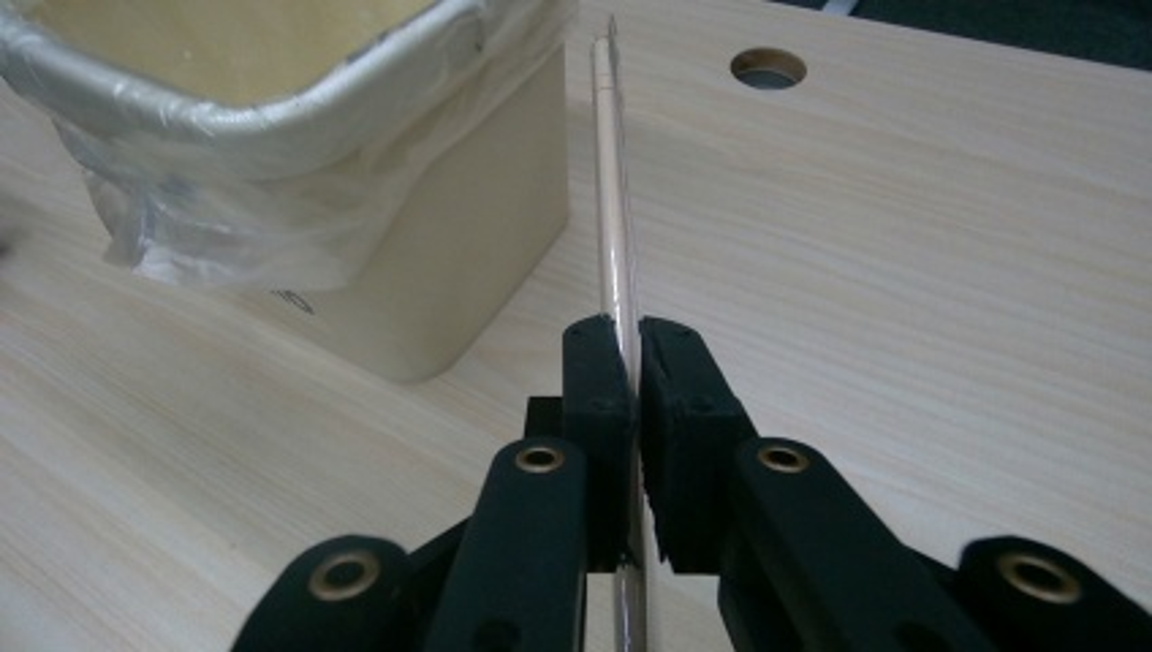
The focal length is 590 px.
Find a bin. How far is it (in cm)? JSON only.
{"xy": [411, 191], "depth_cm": 19.6}
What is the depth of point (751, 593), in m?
0.069
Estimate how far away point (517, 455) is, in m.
0.072
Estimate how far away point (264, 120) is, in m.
0.147
